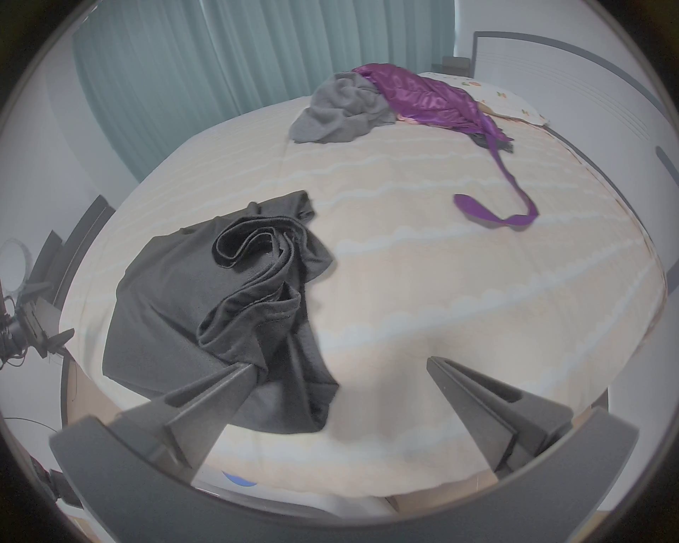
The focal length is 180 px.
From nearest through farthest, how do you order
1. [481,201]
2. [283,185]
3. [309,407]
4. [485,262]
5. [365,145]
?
[309,407] → [485,262] → [481,201] → [283,185] → [365,145]

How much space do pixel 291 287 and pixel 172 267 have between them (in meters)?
0.154

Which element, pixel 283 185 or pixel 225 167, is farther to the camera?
pixel 225 167

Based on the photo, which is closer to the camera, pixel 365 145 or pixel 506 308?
pixel 506 308

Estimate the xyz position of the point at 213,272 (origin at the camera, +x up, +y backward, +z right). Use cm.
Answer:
(-0.1, -14.3, -11.1)

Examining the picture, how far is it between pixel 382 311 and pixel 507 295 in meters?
0.109

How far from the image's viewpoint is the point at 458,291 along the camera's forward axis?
128mm

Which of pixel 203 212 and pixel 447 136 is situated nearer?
pixel 203 212

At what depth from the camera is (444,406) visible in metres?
0.090

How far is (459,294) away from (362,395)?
0.102 meters

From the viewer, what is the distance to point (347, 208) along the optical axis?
192 mm

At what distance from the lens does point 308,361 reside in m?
0.116

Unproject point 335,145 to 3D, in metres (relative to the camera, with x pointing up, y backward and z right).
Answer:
(0.226, -0.289, -0.006)

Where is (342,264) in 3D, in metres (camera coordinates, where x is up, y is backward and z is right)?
(0.006, -0.157, 0.003)

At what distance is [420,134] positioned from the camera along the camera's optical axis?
0.289 meters

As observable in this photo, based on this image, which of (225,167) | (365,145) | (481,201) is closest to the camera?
(481,201)

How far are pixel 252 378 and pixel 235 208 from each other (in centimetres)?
22.9

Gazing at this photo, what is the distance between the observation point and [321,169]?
0.245 metres

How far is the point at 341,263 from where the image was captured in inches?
6.19

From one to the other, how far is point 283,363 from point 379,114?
46.5 centimetres

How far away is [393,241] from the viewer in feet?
0.527

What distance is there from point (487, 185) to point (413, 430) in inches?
11.08

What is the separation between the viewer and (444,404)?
3.57 inches
